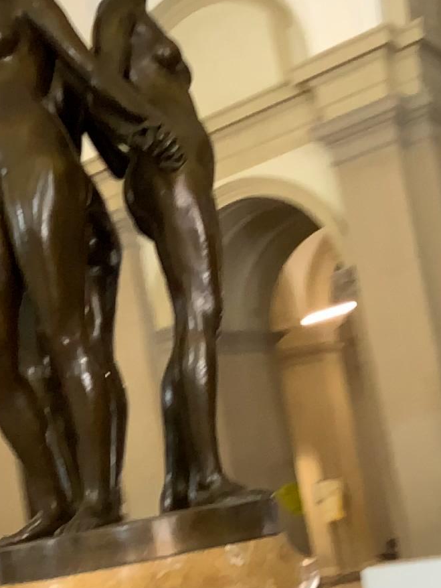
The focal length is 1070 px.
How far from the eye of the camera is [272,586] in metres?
1.48

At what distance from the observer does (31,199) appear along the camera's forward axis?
5.04ft

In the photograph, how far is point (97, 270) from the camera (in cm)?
181

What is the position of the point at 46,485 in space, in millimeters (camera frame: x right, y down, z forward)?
(-263, 290, 1616)

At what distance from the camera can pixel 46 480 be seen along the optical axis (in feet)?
5.31

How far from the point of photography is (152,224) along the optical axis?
5.49 feet

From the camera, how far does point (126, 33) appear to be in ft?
5.79

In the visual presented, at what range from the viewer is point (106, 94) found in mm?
1614

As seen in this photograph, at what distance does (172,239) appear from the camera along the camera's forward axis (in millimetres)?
1668

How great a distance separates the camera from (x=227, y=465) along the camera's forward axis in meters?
1.74
